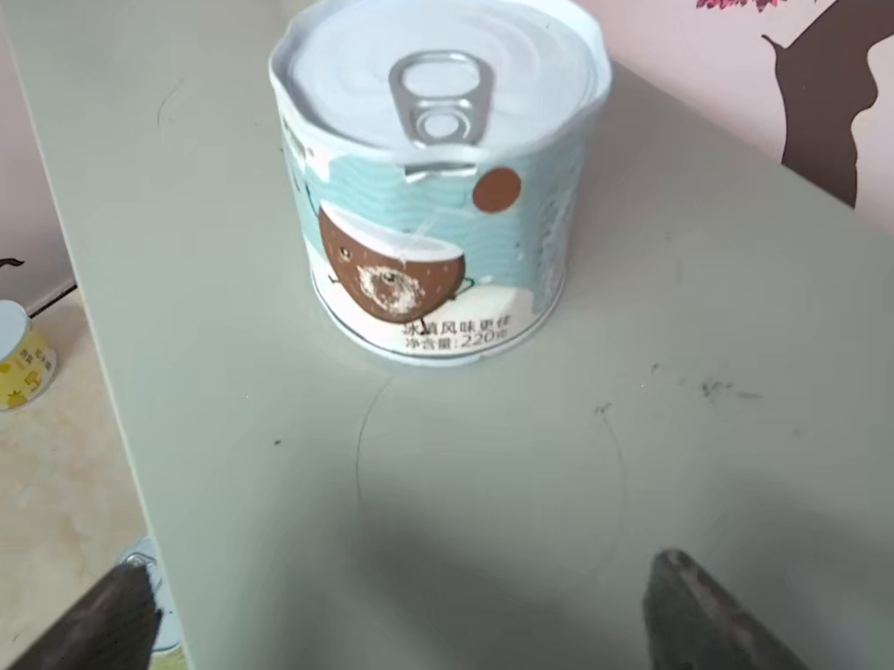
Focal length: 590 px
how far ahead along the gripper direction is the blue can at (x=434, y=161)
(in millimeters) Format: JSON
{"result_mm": 43}
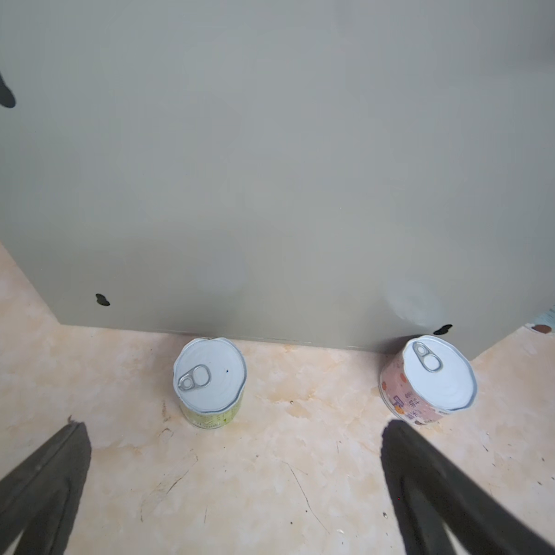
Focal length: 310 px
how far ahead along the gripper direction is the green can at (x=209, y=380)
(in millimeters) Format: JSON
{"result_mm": 165}
